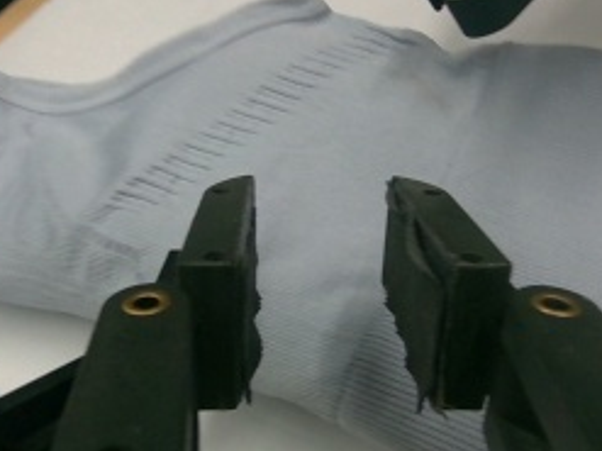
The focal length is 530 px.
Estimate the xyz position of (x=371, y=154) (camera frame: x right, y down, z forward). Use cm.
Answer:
(2.1, -2.1, 16.3)

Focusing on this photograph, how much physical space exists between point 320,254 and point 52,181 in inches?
4.12

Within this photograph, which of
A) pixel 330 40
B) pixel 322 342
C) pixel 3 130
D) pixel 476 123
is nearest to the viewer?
pixel 322 342

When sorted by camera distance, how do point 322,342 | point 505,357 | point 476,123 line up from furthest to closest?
point 476,123
point 322,342
point 505,357

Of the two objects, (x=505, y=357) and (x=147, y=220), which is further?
(x=147, y=220)

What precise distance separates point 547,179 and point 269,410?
0.106 meters

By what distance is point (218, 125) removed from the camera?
0.568ft

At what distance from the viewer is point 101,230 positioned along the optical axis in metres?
0.155

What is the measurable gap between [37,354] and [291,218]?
0.371 feet

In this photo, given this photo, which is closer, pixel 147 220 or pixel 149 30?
pixel 147 220

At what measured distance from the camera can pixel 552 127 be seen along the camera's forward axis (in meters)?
0.168

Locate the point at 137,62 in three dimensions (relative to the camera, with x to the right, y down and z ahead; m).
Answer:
(-0.066, -0.066, 0.214)

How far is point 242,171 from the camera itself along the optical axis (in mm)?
161

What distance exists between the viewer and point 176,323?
69 mm

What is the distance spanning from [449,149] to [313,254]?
58 millimetres

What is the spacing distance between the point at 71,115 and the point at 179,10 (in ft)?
0.463

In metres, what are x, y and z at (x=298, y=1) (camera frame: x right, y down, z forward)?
(-0.001, -0.088, 0.210)

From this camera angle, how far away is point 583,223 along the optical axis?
150 millimetres

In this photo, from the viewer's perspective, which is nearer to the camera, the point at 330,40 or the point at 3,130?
the point at 330,40

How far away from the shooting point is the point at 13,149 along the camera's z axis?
0.758 ft

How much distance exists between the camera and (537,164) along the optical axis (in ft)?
0.526

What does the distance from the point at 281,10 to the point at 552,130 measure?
0.108 metres

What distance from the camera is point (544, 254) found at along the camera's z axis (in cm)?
14.2
